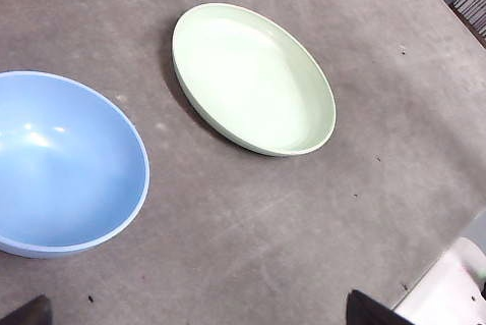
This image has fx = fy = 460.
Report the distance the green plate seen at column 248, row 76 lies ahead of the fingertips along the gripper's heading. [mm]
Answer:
430 millimetres
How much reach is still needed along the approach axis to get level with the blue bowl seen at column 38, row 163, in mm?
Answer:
226 millimetres
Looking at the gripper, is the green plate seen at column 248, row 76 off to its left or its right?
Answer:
Right
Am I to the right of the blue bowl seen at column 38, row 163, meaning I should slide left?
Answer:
Yes
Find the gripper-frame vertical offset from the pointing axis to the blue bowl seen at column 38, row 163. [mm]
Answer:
28 millimetres down
